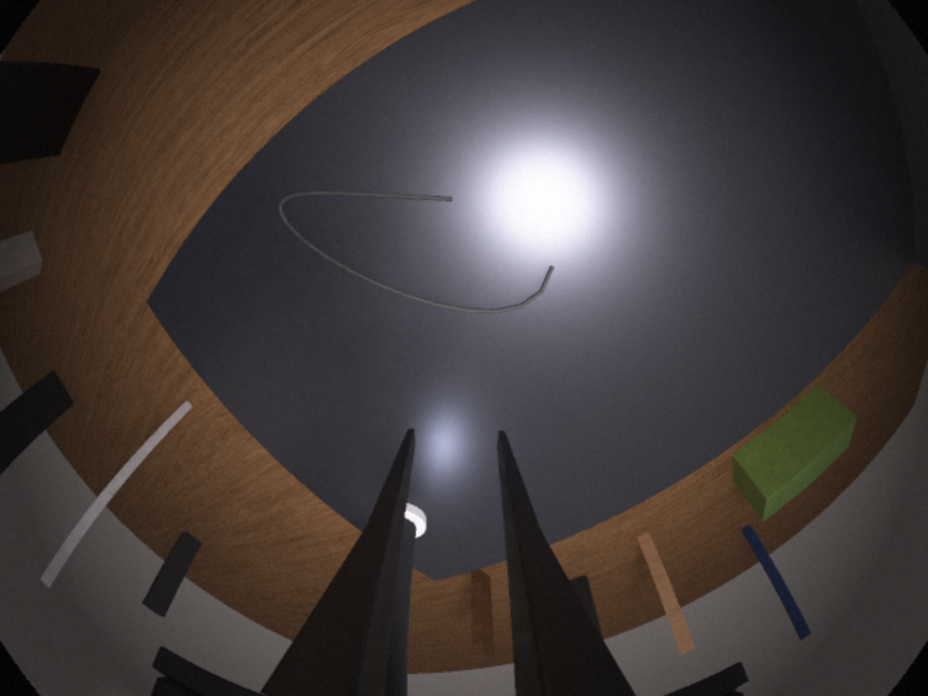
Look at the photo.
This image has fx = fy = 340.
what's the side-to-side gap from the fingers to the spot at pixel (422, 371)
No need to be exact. left: 2 inches
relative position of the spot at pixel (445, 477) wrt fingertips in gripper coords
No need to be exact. left: 1 inch / down: 12 inches / forward: 11 inches
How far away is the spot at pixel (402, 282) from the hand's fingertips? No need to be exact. 11 inches
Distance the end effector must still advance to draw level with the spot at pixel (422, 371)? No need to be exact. 11 inches
